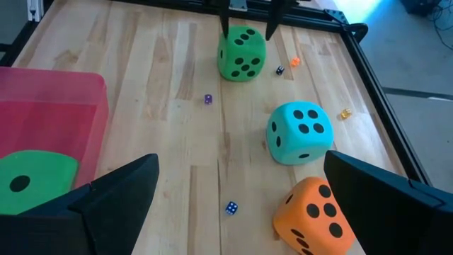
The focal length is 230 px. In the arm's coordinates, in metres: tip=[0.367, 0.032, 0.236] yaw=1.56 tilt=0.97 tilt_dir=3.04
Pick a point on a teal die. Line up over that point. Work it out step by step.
Teal die: pixel (299, 126)
Going straight down, the gripper lands at: (209, 242)
Offset right in the image ≈ 0.122 m
Offset up in the image ≈ 0.147 m
Image right, in the arm's axes = (cos(yaw), sin(yaw)) = (cos(1.56), sin(1.56)) = (0.011, 1.000)
Image up, in the arm's axes = (-sin(yaw), cos(yaw)) = (-1.000, 0.011)
Move = offset right × image right + offset up × image up = 0.122 × (0.011, 1.000) + 0.147 × (-1.000, 0.011) = (-0.146, 0.124) m
Target = tip + move = (0.367, 0.032) + (-0.146, 0.124) = (0.221, 0.156) m
Distance to move = √((-0.146)² + 0.124²) = 0.192 m
Lined up before the move (within 0.02 m)? 0.192 ≥ 0.02, so no
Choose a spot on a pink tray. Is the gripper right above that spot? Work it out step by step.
Pink tray: pixel (54, 105)
Going straight down, the gripper lands at: (209, 242)
Offset right in the image ≈ -0.262 m
Offset up in the image ≈ 0.191 m
Image right, in the arm's axes = (cos(yaw), sin(yaw)) = (cos(1.56), sin(1.56)) = (0.011, 1.000)
Image up, in the arm's axes = (-sin(yaw), cos(yaw)) = (-1.000, 0.011)
Move = offset right × image right + offset up × image up = -0.262 × (0.011, 1.000) + 0.191 × (-1.000, 0.011) = (-0.194, -0.260) m
Target = tip + move = (0.367, 0.032) + (-0.194, -0.260) = (0.173, -0.228) m
Distance to move = √((-0.194)² + (-0.260)²) = 0.324 m
Lined up (within 0.02 m)? 0.324 ≥ 0.02, so no
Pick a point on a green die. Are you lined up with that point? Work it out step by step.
Green die: pixel (241, 50)
Going straight down, the gripper lands at: (209, 242)
Offset right in the image ≈ 0.040 m
Offset up in the image ≈ 0.299 m
Image right, in the arm's axes = (cos(yaw), sin(yaw)) = (cos(1.56), sin(1.56)) = (0.011, 1.000)
Image up, in the arm's axes = (-sin(yaw), cos(yaw)) = (-1.000, 0.011)
Move = offset right × image right + offset up × image up = 0.040 × (0.011, 1.000) + 0.299 × (-1.000, 0.011) = (-0.299, 0.043) m
Target = tip + move = (0.367, 0.032) + (-0.299, 0.043) = (0.068, 0.075) m
Distance to move = √((-0.299)² + 0.043²) = 0.302 m
Lined up (within 0.02 m)? 0.302 ≥ 0.02, so no
